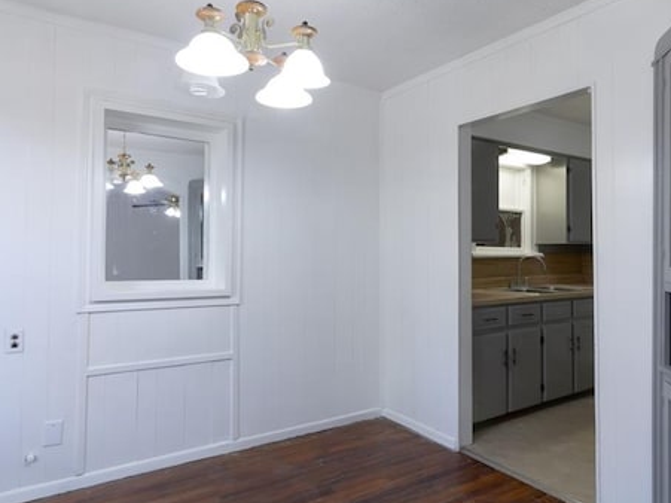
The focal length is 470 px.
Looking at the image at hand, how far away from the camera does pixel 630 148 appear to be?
2276 mm

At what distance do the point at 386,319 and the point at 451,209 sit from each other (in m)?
1.12

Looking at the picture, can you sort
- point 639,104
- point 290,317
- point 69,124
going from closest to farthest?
point 639,104, point 69,124, point 290,317

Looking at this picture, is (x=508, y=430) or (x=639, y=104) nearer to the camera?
(x=639, y=104)

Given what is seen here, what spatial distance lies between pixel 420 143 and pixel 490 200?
84 cm

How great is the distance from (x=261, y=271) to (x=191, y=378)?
831mm

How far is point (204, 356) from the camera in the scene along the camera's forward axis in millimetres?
3098

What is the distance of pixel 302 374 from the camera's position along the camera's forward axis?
350 cm

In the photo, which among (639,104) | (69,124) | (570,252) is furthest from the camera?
(570,252)

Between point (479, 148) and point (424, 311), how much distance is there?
1.43 m

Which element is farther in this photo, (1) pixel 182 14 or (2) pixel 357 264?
(2) pixel 357 264

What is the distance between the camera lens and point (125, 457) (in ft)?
9.32

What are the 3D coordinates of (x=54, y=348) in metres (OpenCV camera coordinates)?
(-1.55, 0.54, 2.65)

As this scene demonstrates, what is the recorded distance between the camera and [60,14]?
8.66 ft

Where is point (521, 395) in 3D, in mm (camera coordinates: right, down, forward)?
(1488, 1148, 3770)

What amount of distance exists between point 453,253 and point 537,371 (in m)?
1.44

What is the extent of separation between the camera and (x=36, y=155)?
260 centimetres

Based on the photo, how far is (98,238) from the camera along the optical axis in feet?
9.08

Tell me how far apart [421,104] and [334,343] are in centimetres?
192

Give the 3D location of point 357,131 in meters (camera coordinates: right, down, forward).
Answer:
(0.18, -0.96, 3.78)

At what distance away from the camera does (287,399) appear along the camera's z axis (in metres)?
3.43

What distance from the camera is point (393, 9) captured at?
8.27ft

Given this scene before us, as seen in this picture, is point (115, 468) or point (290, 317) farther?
point (290, 317)
